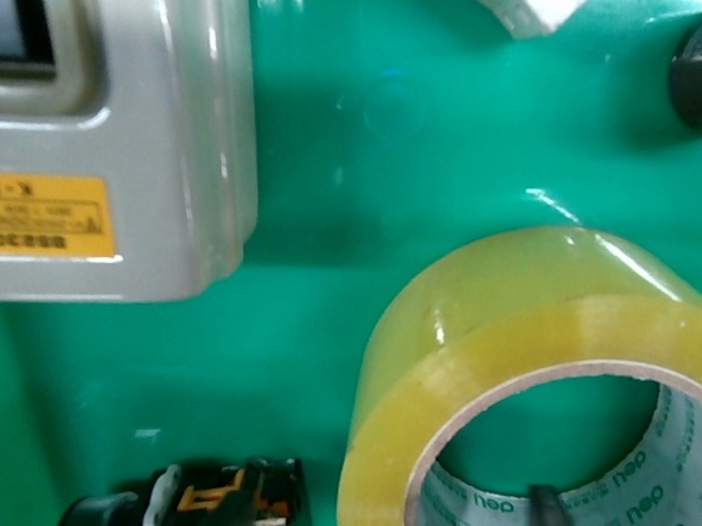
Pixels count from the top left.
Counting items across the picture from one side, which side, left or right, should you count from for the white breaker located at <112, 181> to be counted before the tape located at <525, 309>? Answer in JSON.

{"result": "left"}

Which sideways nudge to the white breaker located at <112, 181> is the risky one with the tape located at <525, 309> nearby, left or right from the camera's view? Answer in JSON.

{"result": "right"}

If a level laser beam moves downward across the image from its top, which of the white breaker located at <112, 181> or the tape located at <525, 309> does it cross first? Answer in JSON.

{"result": "the white breaker"}

